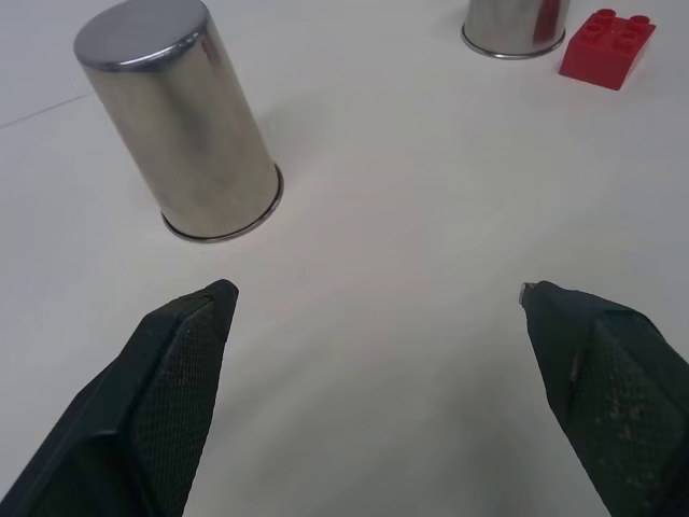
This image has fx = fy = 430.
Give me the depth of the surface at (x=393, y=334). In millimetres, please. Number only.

144

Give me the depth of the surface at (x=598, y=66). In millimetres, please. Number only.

212

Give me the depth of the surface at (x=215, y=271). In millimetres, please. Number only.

184

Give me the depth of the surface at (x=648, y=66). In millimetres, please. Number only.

220

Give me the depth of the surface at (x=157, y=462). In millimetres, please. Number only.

62

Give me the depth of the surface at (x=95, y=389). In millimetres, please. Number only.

62

